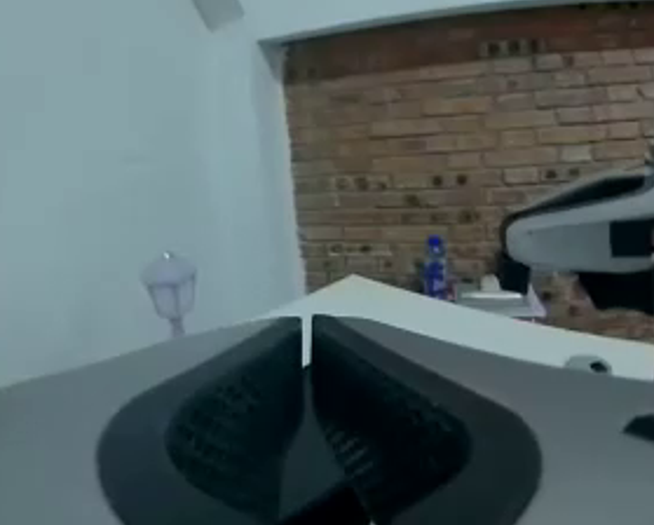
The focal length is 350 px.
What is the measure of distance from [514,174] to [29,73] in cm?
153.0

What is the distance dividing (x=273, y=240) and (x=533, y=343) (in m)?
0.97

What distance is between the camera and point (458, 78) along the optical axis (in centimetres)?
115.1

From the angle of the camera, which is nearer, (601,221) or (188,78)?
(601,221)

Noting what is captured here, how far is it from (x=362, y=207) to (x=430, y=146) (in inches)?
14.41

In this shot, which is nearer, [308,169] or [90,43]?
[90,43]

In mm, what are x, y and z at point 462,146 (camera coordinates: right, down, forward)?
(522, -415, 1244)

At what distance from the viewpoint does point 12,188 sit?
570 mm

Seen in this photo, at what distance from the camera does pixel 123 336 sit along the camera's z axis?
3.011 ft

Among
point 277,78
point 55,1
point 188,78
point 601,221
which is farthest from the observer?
point 277,78

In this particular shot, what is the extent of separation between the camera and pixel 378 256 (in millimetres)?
1493

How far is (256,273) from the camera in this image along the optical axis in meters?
1.38

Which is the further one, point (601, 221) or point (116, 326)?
point (116, 326)

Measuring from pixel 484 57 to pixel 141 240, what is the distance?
1.32 m

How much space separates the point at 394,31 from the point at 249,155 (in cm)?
74.0

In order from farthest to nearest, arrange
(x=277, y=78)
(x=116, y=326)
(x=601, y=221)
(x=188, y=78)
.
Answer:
(x=277, y=78) > (x=188, y=78) > (x=116, y=326) > (x=601, y=221)

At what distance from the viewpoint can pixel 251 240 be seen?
4.374ft

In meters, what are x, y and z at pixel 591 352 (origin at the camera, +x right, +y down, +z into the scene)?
(0.441, 0.178, 0.549)

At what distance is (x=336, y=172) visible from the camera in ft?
4.60

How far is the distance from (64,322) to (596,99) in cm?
180.7

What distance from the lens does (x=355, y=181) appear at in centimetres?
139.9

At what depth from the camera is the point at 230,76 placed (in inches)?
43.99

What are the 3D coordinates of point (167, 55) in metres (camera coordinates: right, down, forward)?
(-0.507, -0.622, 0.905)
